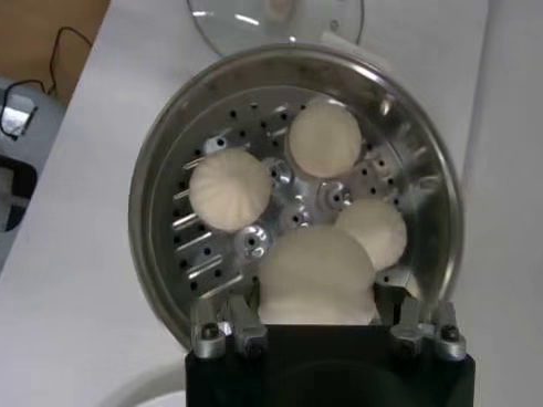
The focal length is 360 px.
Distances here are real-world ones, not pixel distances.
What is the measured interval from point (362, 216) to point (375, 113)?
0.359ft

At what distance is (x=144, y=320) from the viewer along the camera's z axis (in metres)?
0.469

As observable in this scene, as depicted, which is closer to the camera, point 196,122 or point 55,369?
point 196,122

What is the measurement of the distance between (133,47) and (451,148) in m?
0.514

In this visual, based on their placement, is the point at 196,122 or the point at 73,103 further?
the point at 73,103

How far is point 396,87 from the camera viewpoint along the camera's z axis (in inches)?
13.02

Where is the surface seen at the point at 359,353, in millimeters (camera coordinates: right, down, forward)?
(36, 61, 145)

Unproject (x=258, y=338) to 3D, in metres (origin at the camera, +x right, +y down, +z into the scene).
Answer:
(-0.005, 0.054, 0.145)

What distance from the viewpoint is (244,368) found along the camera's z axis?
13.7 cm

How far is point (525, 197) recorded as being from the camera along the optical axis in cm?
52.6

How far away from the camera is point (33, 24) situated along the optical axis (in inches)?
47.50

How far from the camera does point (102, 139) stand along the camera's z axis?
19.40 inches

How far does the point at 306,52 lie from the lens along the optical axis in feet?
1.062

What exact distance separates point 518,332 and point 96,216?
2.001 feet

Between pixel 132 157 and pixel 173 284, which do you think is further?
pixel 132 157

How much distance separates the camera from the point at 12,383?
43.7cm

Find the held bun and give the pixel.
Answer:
[316, 277]

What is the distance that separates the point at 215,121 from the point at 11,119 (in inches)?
34.89
